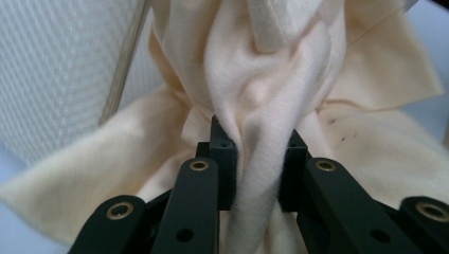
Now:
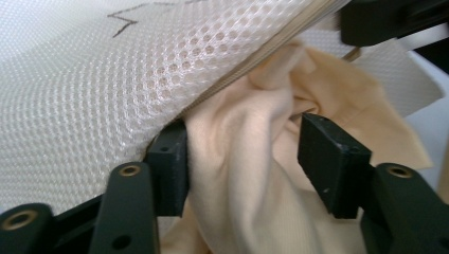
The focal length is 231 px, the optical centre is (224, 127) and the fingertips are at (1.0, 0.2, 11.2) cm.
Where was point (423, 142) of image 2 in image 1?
[436, 66]
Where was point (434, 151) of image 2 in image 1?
[443, 74]
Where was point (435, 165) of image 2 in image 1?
[446, 92]
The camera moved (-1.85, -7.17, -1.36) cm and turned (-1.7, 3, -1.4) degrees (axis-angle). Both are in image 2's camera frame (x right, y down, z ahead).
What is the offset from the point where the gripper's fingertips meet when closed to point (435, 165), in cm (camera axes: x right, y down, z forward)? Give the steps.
In image 1: (446, 92)
Lens distortion: small
Corrected for the turn = (446, 92) rotated by (1.7, -3, 1.4) degrees = (426, 92)
Disparity in y = 92 - 165 = -73 px
Pixels from centre = 92 - 127 = -35 px
Depth = (focal length × move down - pixels from centre × move ahead) / disparity = (231 × (-7.17) - (-35) × (-1.36)) / (-73) = (-1656.27 - 47.6) / (-73) = -1703.87 / (-73) = 23.3 cm
Right of the camera ≈ 21.5 cm
Down from the camera ≈ 3.9 cm
From the fingertips = (right, down, depth) - fingertips = (21.5, 3.9, 23.3) - (1.0, 0.2, 11.2) = (20.5, 3.7, 12.1) cm
Would the fingertips close on that exact spot? no
